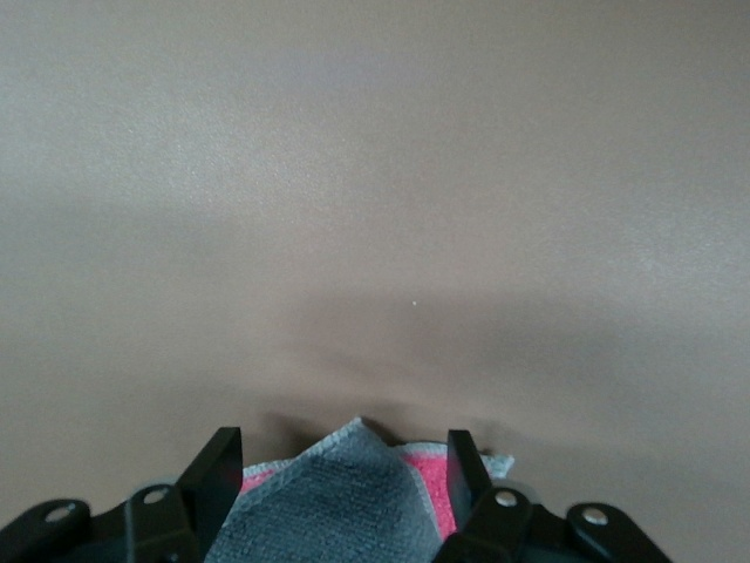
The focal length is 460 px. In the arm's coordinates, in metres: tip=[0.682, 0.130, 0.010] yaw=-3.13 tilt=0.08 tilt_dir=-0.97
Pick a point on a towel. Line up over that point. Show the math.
Towel: pixel (334, 503)
Going straight down, the gripper lands at: (348, 448)
Error right in the image ≈ -0.005 m
Error up in the image ≈ -0.017 m
Image right, in the arm's axes = (cos(yaw), sin(yaw)) = (cos(-3.13), sin(-3.13)) = (-1.000, -0.012)
Image up, in the arm's axes = (-sin(yaw), cos(yaw)) = (0.012, -1.000)
Move = error right × image right + error up × image up = -0.005 × (-1.000, -0.012) + (-0.017) × (0.012, -1.000) = (0.005, 0.017) m
New position = tip + move = (0.682, 0.130) + (0.005, 0.017) = (0.687, 0.147) m
Length of the move = √(0.005² + 0.017²) = 0.018 m
Lined up before moving (within 0.02 m)? 0.018 < 0.02, so yes
